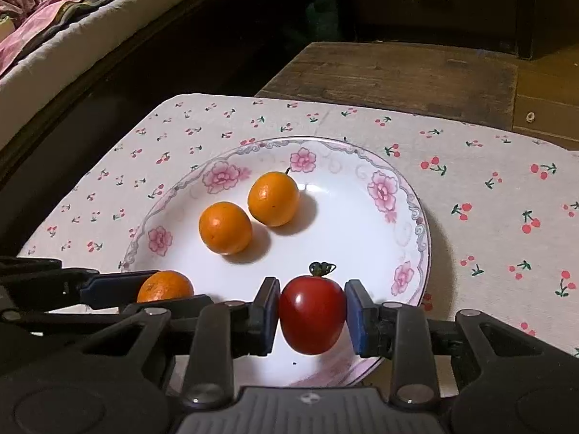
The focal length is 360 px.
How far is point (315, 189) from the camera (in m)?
0.25
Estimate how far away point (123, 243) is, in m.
0.27
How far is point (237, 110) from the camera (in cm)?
35.5
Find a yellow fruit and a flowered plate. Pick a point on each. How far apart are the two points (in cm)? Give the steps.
Yellow fruit: at (224, 224), depth ≈ 21.5 cm
Flowered plate: at (360, 218), depth ≈ 22.4 cm
Offset across the image ≈ 8.4 cm
Depth offset = 22.4 - 21.5 = 0.9 cm
Distance = sqrt(offset across the image^2 + depth offset^2) = sqrt(8.4^2 + 0.9^2) = 8.4 cm
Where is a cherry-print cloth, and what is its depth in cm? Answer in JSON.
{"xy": [566, 246], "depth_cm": 18.0}
